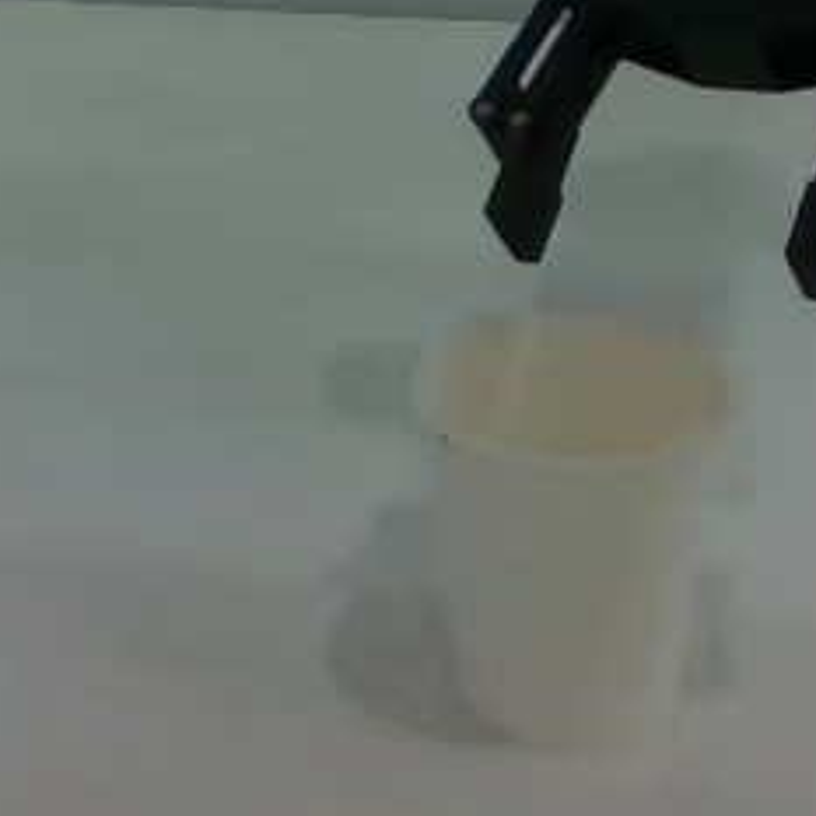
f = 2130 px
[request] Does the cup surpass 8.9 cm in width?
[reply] no
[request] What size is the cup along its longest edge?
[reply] about 9.8 cm
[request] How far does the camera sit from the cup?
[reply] about 45.1 cm
